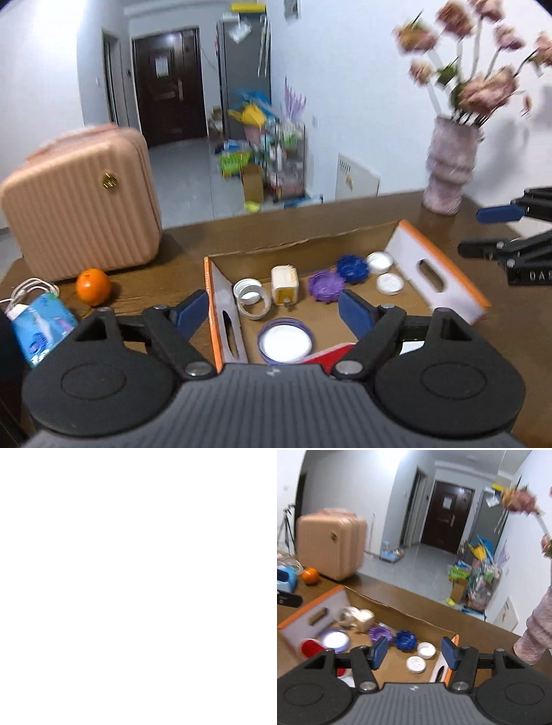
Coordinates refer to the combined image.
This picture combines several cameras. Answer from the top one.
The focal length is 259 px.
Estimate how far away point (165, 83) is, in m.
3.56
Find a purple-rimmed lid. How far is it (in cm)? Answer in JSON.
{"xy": [286, 341], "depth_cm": 30.4}
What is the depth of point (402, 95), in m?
0.88
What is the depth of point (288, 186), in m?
2.16
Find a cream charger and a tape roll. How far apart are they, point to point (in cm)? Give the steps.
Cream charger: pixel (285, 284), depth ~ 33.8 cm
Tape roll: pixel (251, 298), depth ~ 35.4 cm
Difference across the image ~ 5.2 cm
Depth difference = 35.4 - 33.8 = 1.6 cm
Distance = sqrt(difference across the image**2 + depth difference**2) = sqrt(5.2**2 + 1.6**2) = 5.4 cm
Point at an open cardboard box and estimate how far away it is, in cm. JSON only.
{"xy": [304, 244], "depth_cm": 38.0}
